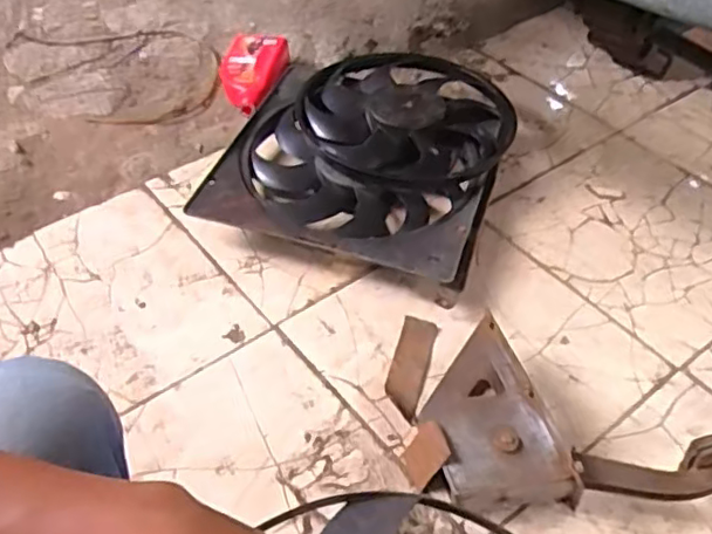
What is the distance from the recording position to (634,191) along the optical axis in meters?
1.196

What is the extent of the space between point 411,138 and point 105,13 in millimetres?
768

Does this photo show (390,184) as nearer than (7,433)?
No

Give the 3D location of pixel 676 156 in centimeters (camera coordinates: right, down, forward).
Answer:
(58.4, -20.2, 126.4)

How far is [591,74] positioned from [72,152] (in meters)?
1.009

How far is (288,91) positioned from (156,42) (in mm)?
344

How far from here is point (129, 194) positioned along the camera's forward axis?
1113mm

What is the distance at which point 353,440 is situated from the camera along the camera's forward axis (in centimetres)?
85.9

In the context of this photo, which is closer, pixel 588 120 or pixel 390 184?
pixel 390 184

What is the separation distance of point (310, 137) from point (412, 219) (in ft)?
0.737

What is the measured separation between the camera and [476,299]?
3.339 ft

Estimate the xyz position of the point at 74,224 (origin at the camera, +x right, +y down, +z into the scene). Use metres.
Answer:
(-0.428, -0.065, 1.054)

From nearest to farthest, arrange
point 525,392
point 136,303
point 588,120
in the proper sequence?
point 525,392 → point 136,303 → point 588,120

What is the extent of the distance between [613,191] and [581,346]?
1.150 ft

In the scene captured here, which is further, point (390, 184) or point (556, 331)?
point (390, 184)

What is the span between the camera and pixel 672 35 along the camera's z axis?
0.765m

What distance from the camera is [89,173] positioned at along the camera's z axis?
3.675 feet

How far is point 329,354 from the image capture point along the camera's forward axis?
94.5 centimetres

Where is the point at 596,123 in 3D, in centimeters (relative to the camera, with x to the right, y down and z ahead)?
(45.9, -27.4, 132.3)

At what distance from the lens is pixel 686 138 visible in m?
1.298

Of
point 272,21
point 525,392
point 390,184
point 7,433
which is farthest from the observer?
point 272,21

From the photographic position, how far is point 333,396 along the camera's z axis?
35.40 inches

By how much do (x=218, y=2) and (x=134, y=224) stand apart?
2.378ft
